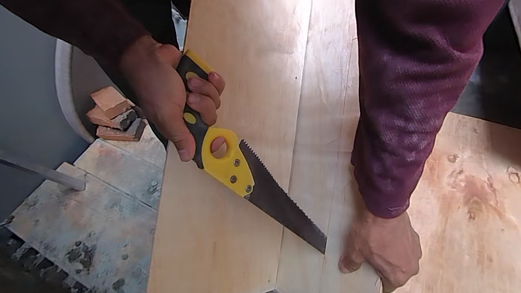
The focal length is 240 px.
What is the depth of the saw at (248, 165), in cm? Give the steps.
Edge pixels: (183, 52), (322, 253)
Actual size ≈ 33.4 cm
Size in pixels = √((322 − 183)² + (253 − 52)²) = 244 px
Depth = focal length × actual size / size in pixels = 240 × 33.4 / 244 = 32.9 cm
